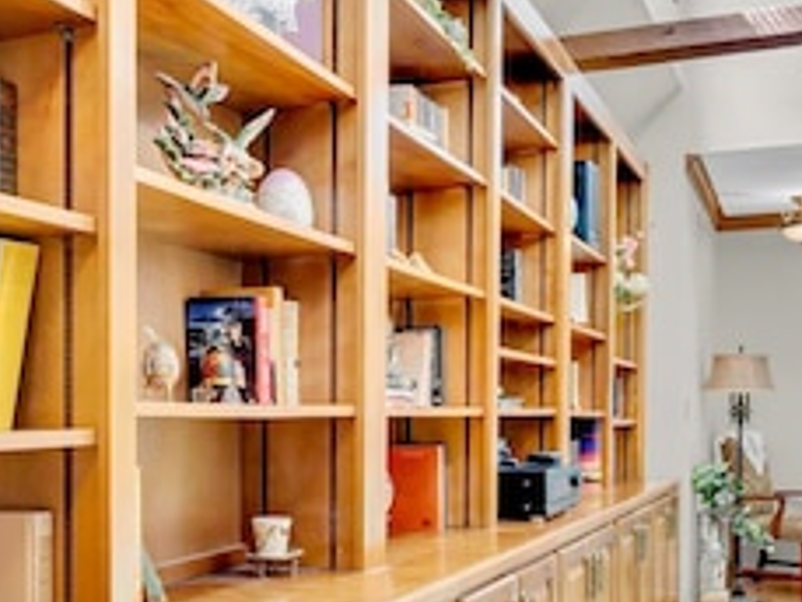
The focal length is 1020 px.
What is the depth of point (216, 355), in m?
1.957
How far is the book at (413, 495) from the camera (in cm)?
285.5
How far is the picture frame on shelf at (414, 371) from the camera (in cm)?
286.1
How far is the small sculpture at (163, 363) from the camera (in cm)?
179.0
